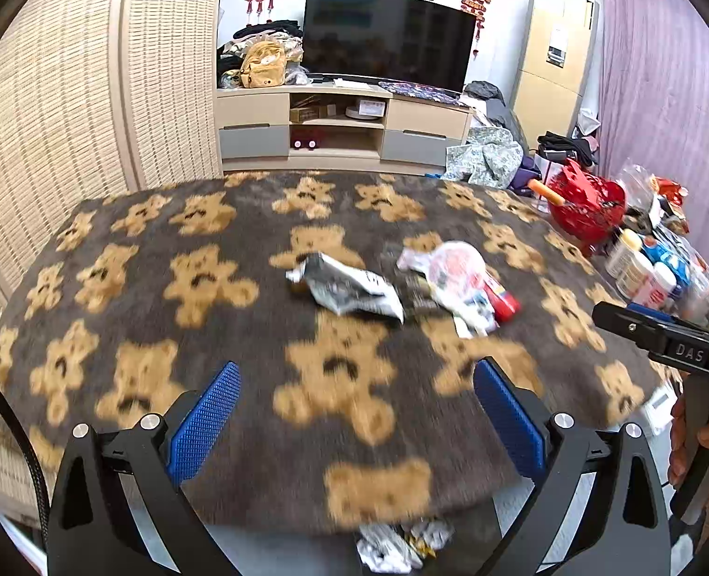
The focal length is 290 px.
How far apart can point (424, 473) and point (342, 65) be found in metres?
1.882

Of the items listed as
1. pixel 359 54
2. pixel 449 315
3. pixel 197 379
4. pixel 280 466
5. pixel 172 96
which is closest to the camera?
pixel 280 466

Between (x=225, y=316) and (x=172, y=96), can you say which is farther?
(x=172, y=96)

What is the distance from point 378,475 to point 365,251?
0.261 m

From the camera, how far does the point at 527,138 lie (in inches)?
58.34

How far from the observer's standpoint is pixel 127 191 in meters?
0.534

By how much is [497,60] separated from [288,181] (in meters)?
2.078

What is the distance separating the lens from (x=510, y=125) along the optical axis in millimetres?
1451

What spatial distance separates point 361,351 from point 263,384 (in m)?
0.093

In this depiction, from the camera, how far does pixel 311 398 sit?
222 millimetres

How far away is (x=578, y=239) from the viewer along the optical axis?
0.492 meters

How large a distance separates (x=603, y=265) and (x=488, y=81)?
1.871 metres

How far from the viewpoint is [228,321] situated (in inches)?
10.42

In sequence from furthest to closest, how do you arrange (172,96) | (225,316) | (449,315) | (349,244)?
1. (172,96)
2. (349,244)
3. (449,315)
4. (225,316)

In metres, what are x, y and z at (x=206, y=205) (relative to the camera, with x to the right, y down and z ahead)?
(-0.243, -0.132, 0.411)

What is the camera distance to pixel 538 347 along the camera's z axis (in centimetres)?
27.3

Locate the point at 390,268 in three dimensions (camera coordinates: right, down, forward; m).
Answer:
(0.043, -0.023, 0.343)

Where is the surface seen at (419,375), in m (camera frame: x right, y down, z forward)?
(0.058, 0.079, 0.245)

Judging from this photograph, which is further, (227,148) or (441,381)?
(227,148)

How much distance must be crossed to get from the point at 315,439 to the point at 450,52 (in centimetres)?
207.1

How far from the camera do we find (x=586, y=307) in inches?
12.91

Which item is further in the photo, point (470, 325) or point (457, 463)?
point (470, 325)

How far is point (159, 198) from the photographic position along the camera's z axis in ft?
1.393
